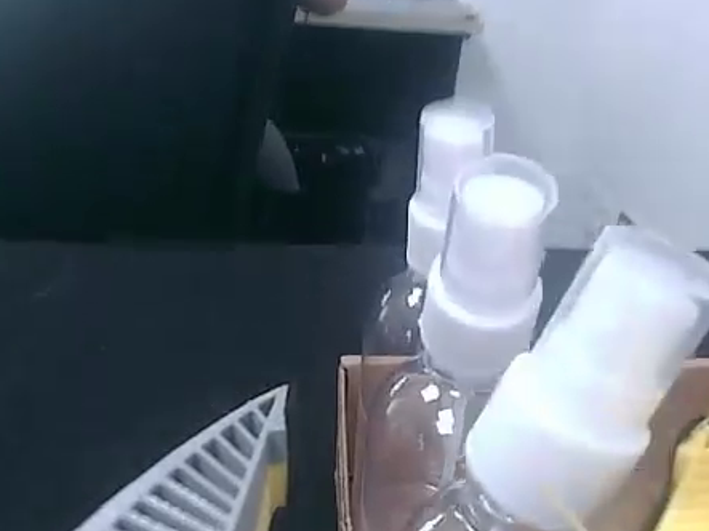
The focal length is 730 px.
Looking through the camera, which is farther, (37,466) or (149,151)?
(149,151)

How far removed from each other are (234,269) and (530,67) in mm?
1135

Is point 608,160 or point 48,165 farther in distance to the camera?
point 608,160

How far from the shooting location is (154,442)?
29.7 cm

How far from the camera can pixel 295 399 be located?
0.331 metres

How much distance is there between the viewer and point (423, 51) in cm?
139.8

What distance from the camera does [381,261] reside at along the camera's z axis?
46.7cm

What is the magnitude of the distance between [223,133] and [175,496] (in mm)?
544

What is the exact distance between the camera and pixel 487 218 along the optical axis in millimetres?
119

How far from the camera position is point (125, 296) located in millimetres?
401

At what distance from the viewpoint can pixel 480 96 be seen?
5.151 feet

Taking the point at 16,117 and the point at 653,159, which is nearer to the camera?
the point at 16,117

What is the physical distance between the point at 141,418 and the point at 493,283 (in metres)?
0.227

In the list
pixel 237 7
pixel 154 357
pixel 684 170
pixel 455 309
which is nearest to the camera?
pixel 455 309

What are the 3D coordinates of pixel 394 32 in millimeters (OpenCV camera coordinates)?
(76, -441, 1381)

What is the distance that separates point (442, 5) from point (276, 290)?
114.1 centimetres

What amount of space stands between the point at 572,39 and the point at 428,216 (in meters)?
1.254

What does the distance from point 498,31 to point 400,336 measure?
142.0 cm

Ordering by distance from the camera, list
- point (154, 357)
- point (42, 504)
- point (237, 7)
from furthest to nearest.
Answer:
point (237, 7) > point (154, 357) > point (42, 504)

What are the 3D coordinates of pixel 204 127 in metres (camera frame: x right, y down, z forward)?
(-0.125, -0.115, 0.611)

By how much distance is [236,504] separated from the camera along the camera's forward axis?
10.0cm

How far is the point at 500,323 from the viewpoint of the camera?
0.425ft

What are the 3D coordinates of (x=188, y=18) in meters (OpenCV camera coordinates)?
(-0.126, -0.188, 0.559)
